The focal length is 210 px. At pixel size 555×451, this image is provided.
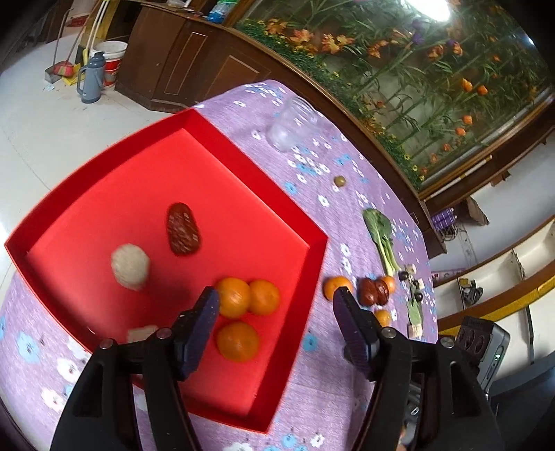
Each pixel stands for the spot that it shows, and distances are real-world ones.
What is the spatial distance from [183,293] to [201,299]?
0.223ft

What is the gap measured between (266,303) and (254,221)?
0.098m

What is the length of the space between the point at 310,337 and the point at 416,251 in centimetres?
61.9

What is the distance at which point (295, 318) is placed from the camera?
0.201 meters

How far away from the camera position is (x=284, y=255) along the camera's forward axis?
0.251m

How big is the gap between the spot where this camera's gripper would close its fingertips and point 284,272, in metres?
0.109

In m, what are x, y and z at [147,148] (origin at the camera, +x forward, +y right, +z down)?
(0.179, -0.134, -0.089)

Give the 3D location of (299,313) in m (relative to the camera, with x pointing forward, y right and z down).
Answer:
(0.204, 0.023, 0.080)

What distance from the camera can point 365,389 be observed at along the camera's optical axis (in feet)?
0.762

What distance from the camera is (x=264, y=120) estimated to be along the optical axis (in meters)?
0.365

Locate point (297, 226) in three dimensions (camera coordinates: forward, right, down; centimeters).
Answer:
(27.2, 2.6, -0.9)

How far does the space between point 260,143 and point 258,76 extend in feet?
3.431

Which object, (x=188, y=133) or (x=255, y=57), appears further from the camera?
(x=255, y=57)

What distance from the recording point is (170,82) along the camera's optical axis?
1.009 metres

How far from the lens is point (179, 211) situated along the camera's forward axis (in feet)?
0.522

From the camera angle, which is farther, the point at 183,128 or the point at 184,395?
the point at 183,128

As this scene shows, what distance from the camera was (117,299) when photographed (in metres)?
0.120

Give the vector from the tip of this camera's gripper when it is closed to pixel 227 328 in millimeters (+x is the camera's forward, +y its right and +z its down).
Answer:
(21, -38, 39)

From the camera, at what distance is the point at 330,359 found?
0.223m

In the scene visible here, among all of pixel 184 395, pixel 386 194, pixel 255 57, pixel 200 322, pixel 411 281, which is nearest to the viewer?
pixel 200 322

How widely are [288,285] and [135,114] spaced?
4.931 feet

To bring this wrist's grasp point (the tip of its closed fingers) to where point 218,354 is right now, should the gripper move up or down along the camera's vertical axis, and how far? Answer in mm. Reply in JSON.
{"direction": "down", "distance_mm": 66}

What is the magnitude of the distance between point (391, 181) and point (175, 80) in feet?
5.404

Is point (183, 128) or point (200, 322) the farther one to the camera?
point (183, 128)

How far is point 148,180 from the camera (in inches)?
6.76

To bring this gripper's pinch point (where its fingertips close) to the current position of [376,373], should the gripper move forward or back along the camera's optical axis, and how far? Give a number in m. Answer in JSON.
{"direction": "back", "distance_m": 0.070}

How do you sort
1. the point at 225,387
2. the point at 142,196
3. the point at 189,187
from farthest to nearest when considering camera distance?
the point at 189,187, the point at 142,196, the point at 225,387
